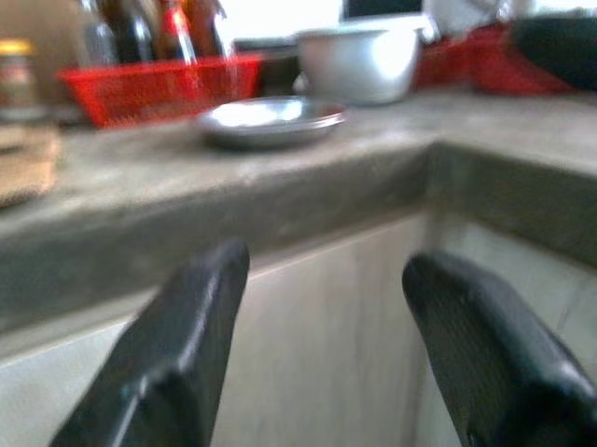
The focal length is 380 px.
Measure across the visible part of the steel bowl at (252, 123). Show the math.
Actual span: about 15.4 cm
Edge pixels: (201, 128), (343, 116)
Span in the image = sqrt((343 - 201)^2 + (128 - 116)^2) = 143 px
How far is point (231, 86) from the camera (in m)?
0.639
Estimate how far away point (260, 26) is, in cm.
85.4
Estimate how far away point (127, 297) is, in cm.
31.3
